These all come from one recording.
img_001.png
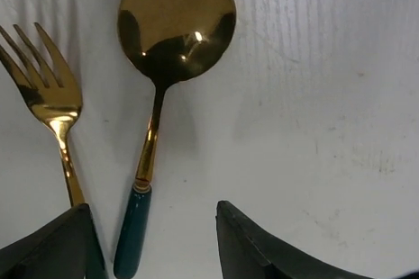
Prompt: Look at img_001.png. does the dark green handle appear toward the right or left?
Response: left

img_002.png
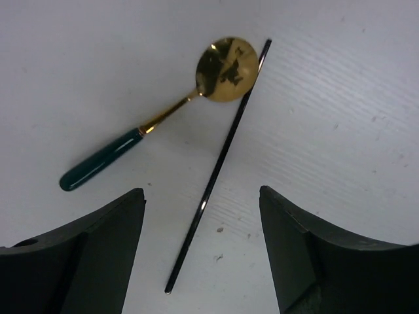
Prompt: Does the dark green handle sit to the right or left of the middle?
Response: left

